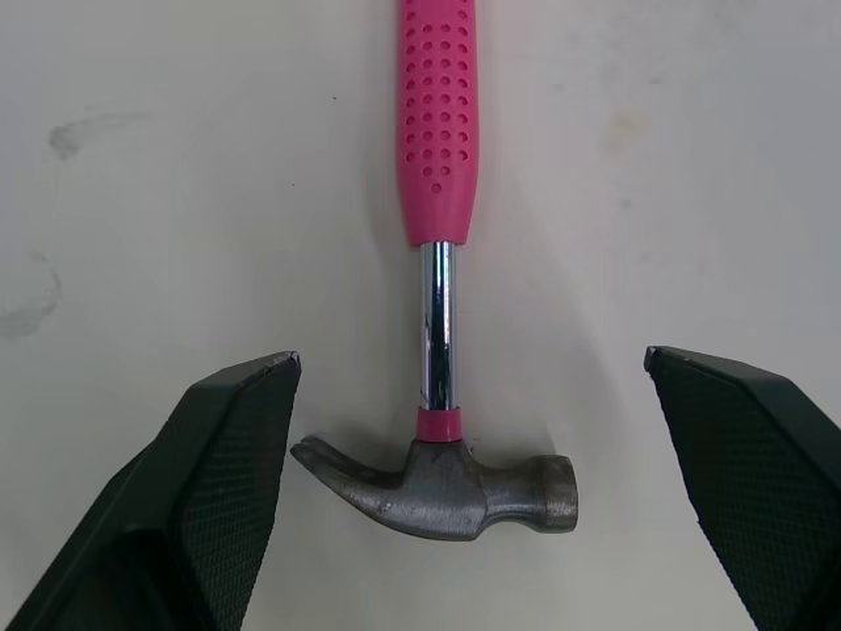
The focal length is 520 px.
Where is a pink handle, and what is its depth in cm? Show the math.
Position in the image: (439, 95)
Opposite edges: (398, 122), (477, 122)
Span in pixels = 477 − 398 = 79 px
Real span ≈ 2.1 cm
Depth = focal length × real span / span in pixels = 520 × 2.1 / 79 = 13.8 cm
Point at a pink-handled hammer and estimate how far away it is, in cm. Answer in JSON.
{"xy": [444, 496], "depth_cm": 12.4}
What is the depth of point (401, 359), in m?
0.139
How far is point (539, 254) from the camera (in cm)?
14.2
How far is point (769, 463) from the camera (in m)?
0.066
